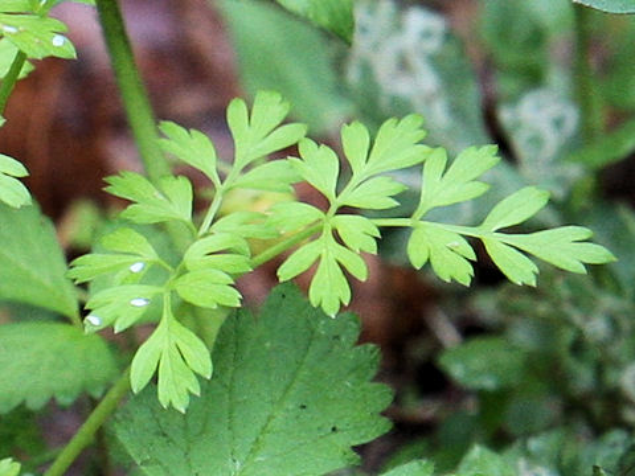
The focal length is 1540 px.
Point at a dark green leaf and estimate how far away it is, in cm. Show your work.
Pixel: (484, 364)
Edge pixels: (439, 361), (523, 365)
Size in pixels = sqrt((523 - 439)**2 + (365 - 361)**2) = 84 px
Actual size ~ 1.5 cm
Distance = focal length * actual size / size in pixels = 1540 * 1.5 / 84 = 27.5 cm
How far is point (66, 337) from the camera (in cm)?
20.8
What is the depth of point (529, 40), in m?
0.314
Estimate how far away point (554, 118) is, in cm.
29.6
